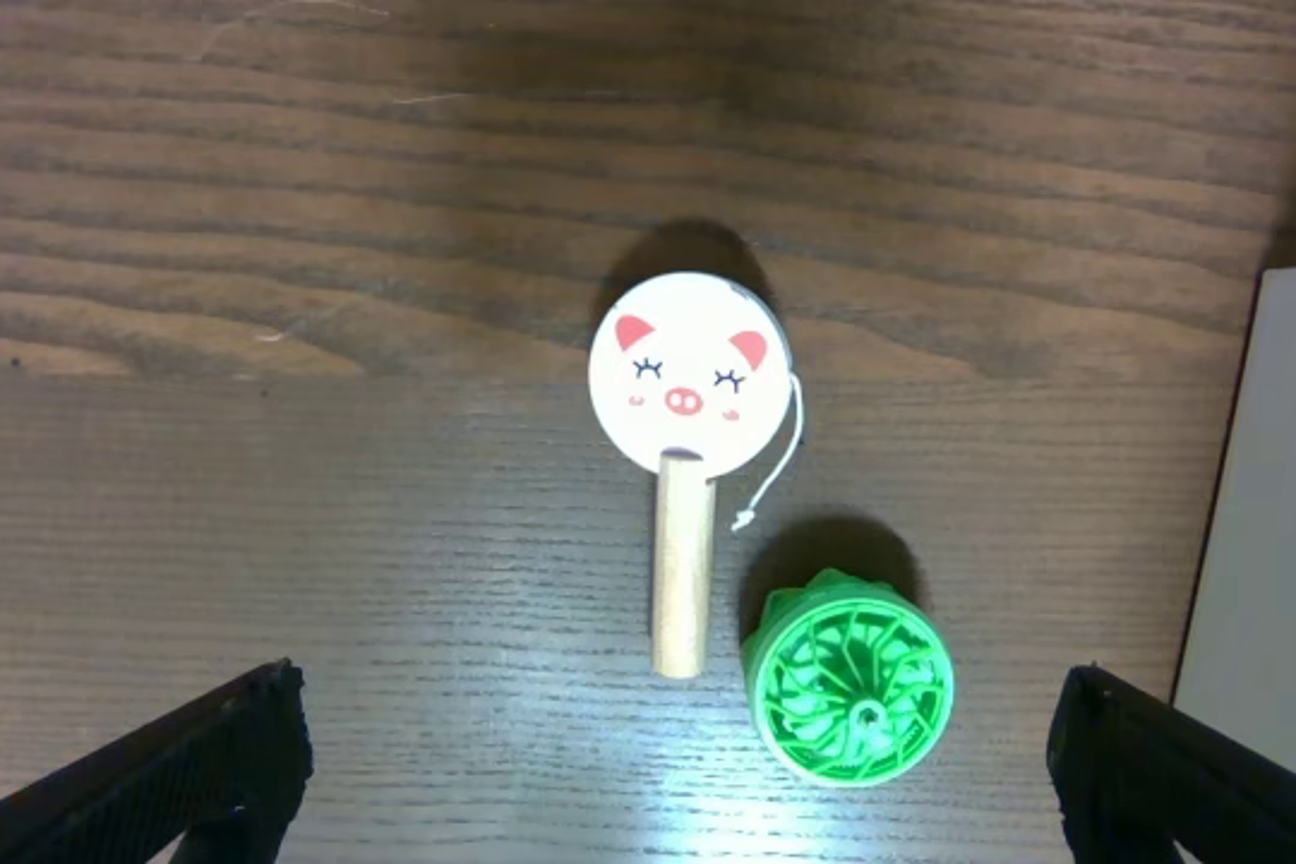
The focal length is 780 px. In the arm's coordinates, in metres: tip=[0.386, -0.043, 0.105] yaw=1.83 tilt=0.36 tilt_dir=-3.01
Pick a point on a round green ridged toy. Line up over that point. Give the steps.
Round green ridged toy: pixel (846, 658)
Where the gripper would land: (644, 514)
Gap right in the picture ~ 0.049 m
Gap up in the picture ~ -0.031 m
Picture right, in the arm's axes = (cos(yaw), sin(yaw)) = (cos(1.83), sin(1.83)) = (-0.256, 0.967)
Picture up, in the arm's axes = (-sin(yaw), cos(yaw)) = (-0.967, -0.256)
Move = gap right * picture right + gap up * picture up = 0.049 * (-0.256, 0.967) + (-0.031) * (-0.967, -0.256) = (0.017, 0.055) m
Target = tip + move = (0.386, -0.043) + (0.017, 0.055) = (0.403, 0.012) m
Length of the move = sqrt(0.017**2 + 0.055**2) = 0.058 m
Lined up already (within 0.02 m)? 0.058 >= 0.02, so no
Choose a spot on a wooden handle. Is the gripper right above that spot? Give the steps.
Wooden handle: pixel (687, 490)
Where the gripper would land: (644, 514)
Gap right in the picture ~ 0.010 m
Gap up in the picture ~ 0.010 m
Picture right, in the arm's axes = (cos(yaw), sin(yaw)) = (cos(1.83), sin(1.83)) = (-0.256, 0.967)
Picture up, in the arm's axes = (-sin(yaw), cos(yaw)) = (-0.967, -0.256)
Move = gap right * picture right + gap up * picture up = 0.010 * (-0.256, 0.967) + 0.010 * (-0.967, -0.256) = (-0.012, 0.007) m
Target = tip + move = (0.386, -0.043) + (-0.012, 0.007) = (0.374, -0.036) m
Length of the move = sqrt((-0.012)**2 + 0.007**2) = 0.014 m
Lined up (within 0.02 m)? 0.014 < 0.02, so yes
